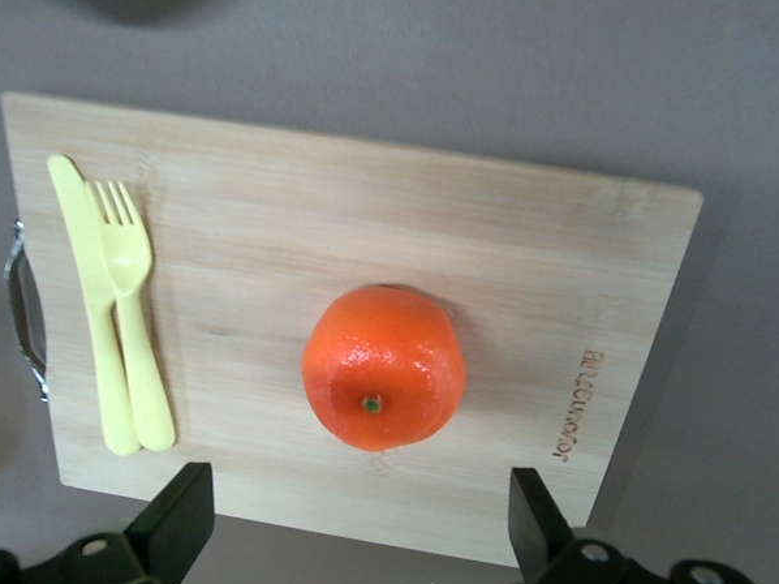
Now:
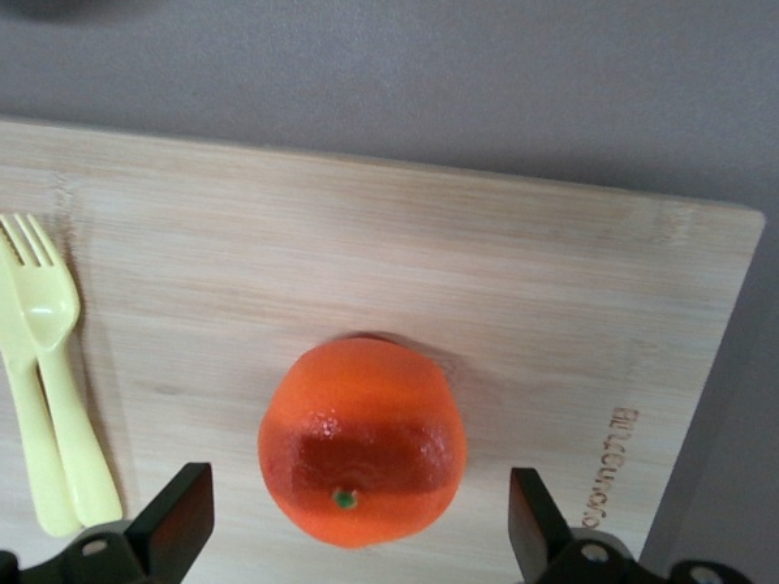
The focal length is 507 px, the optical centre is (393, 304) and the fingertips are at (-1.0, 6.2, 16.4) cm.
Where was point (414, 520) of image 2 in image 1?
[424, 426]
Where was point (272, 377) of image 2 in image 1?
[308, 321]
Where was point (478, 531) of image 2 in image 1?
[472, 455]
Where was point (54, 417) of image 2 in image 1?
[125, 352]
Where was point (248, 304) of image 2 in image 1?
[290, 259]
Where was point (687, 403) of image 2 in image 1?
[642, 347]
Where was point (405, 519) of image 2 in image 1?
[417, 424]
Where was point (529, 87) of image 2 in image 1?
[522, 90]
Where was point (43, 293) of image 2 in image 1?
[124, 247]
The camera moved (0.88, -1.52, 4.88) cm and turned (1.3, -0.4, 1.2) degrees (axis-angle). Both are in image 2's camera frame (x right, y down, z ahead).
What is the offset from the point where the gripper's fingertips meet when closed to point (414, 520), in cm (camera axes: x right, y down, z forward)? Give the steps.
Same point in image 1: (424, 426)
Lens distortion: small
With the camera's turn undone = (424, 426) rotated by (-1.3, 0.4, -1.2) degrees = (430, 438)
Parallax in y = 438 − 520 = -82 px
Pixels from centre = 438 − 304 = 134 px
Depth = (focal length × move down − pixels from centre × move ahead) ÷ parallax = (507 × (-1.52) − 134 × 4.88) ÷ (-82) = (-770.64 − 653.92) ÷ (-82) = -1424.56 ÷ (-82) = 17.4 cm
Right of the camera = (x − centre x) × depth ÷ focal length = (414 − 393) × 17.4 ÷ 507 = 0.7 cm
Down from the camera = (y − centre y) × depth ÷ focal length = (520 − 304) × 17.4 ÷ 507 = 7.4 cm
Offset = (right, down, depth) − fingertips = (0.7, 7.4, 17.4) − (-1.0, 6.2, 16.4) = (1.7, 1.2, 1.0) cm
Would closing now pinch that exact spot? maybe
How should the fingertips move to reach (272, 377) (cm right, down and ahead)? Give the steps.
Same point in image 1: (308, 321)
Lens distortion: small
With the camera's turn undone = (308, 321) rotated by (-1.3, 0.4, -1.2) degrees = (312, 334)
Parallax in y = 334 − 377 = -43 px
Pixels from centre = 334 − 304 = 30 px
Depth = (focal length × move down − pixels from centre × move ahead) ÷ parallax = (507 × (-1.52) − 30 × 4.88) ÷ (-43) = (-770.64 − 146.4) ÷ (-43) = -917.04 ÷ (-43) = 21.3 cm
Right of the camera = (x − centre x) × depth ÷ focal length = (272 − 393) × 21.3 ÷ 507 = -5.1 cm
Down from the camera = (y − centre y) × depth ÷ focal length = (377 − 304) × 21.3 ÷ 507 = 3.1 cm
Offset = (right, down, depth) − fingertips = (-5.1, 3.1, 21.3) − (-1.0, 6.2, 16.4) = (-4.1, -3.1, 4.9) cm
Would closing now pinch that exact spot? no
